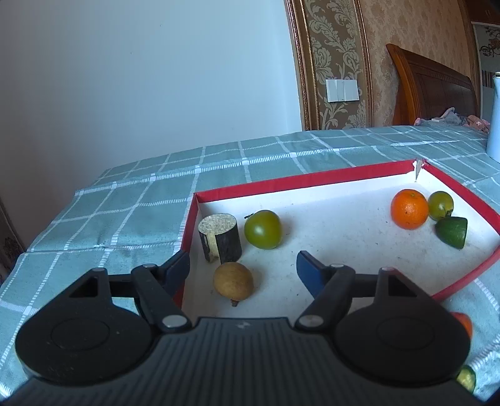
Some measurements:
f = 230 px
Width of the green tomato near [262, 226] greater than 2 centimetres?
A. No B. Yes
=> B
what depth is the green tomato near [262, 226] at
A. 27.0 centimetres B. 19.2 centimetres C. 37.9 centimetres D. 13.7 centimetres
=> B
